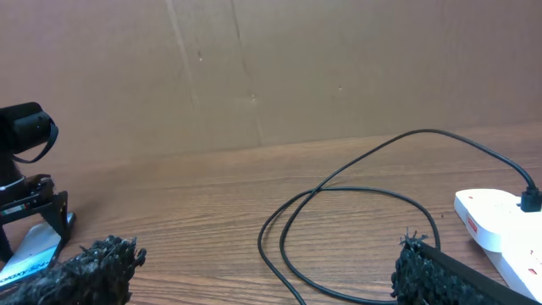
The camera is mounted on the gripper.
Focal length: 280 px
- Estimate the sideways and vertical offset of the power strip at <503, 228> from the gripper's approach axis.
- Right: 22.1 cm, down: 10.1 cm.
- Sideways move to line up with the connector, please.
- Right: 24.0 cm.
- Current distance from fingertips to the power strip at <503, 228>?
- 27.7 cm.
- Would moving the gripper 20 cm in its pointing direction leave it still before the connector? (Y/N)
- N.
